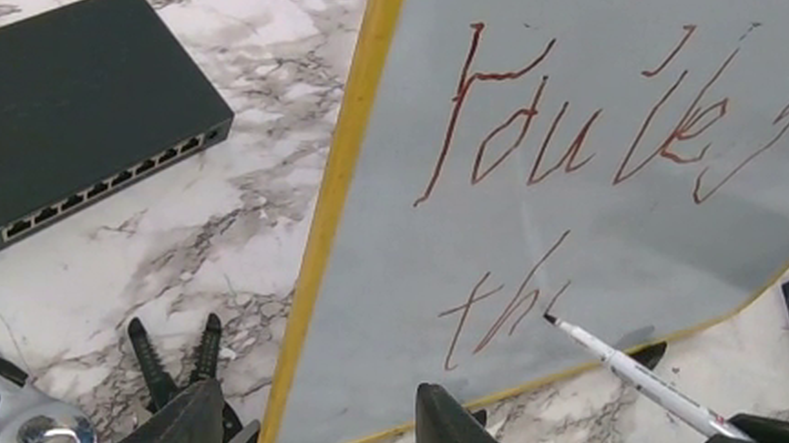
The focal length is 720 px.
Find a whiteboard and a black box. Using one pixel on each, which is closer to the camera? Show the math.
Whiteboard: at (633, 77), depth ~ 21.3 cm
Black box: at (19, 123), depth ~ 35.5 cm
Compare the depths: 21.3 < 35.5
Closer: whiteboard
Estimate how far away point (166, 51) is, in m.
0.40
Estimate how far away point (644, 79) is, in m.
0.22
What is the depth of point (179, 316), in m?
0.37
